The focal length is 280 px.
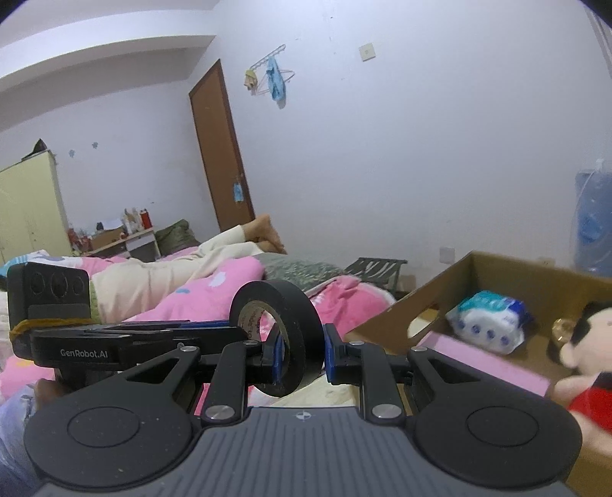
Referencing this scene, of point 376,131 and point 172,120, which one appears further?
point 172,120

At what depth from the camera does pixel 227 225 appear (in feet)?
9.42

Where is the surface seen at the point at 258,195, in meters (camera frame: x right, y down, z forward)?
(-0.377, -0.524, 2.294)

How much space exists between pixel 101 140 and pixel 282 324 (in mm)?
3070

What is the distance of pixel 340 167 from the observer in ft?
5.16

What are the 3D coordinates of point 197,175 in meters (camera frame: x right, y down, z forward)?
(-1.140, -0.895, 2.812)

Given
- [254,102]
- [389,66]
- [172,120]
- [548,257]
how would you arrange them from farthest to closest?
[172,120]
[254,102]
[389,66]
[548,257]

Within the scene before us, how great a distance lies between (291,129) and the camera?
1.73 m

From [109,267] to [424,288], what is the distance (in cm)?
101.7

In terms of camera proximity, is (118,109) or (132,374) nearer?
(132,374)

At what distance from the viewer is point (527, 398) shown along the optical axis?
5.2 cm

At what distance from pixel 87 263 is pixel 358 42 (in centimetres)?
168.7

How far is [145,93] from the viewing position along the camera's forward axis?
7.555 ft

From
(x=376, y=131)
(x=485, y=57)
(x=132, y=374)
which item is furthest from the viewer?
(x=376, y=131)

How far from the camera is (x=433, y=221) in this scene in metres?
1.27

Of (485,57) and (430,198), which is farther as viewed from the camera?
(430,198)

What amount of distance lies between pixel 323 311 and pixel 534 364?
0.49m

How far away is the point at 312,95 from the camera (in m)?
1.50

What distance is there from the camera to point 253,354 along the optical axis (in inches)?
3.67

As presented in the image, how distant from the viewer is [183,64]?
246.6 cm

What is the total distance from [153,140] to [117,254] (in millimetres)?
1211

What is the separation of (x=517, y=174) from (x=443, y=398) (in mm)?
1204

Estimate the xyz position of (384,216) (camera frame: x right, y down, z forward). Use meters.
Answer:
(0.427, -0.231, 1.480)
